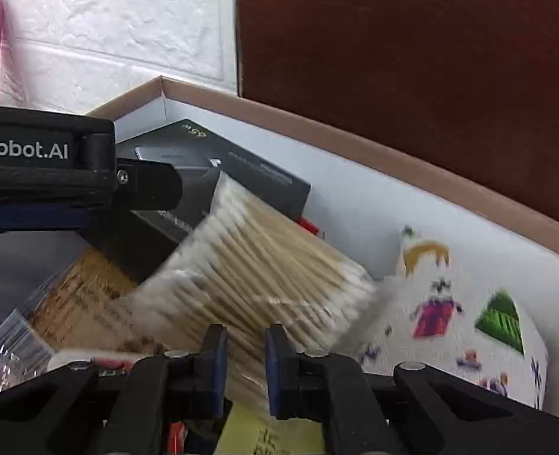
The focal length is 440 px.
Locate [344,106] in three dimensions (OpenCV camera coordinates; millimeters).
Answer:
(34, -62, 222)

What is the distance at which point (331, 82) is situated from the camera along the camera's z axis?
0.218m

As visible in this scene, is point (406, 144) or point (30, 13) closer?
point (406, 144)

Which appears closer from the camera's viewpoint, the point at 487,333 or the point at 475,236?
the point at 487,333

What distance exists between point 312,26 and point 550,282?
6.76 inches

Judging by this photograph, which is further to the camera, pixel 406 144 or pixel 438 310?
pixel 406 144

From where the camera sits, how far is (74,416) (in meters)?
0.069

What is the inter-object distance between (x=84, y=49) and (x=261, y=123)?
8.01 inches

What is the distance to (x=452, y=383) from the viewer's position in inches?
3.18

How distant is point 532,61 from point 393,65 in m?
0.066

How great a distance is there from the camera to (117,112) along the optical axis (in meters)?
0.258

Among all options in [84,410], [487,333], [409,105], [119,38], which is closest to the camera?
[84,410]

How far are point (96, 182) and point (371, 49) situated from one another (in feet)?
0.460

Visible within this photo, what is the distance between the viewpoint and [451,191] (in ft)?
0.661

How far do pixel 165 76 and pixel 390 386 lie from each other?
11.13 inches

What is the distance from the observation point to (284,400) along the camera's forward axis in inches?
3.57

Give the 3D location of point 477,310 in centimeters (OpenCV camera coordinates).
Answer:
(7.6, 3.1, 15.4)

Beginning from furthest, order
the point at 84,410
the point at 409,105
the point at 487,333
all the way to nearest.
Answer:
the point at 409,105, the point at 487,333, the point at 84,410

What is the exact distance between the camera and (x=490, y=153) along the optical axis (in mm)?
188

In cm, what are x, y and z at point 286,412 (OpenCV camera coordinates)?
(0.2, 4.0, 9.1)

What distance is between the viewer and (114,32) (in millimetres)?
303

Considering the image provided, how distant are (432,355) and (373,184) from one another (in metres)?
0.109

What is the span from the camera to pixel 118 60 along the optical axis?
32.2cm
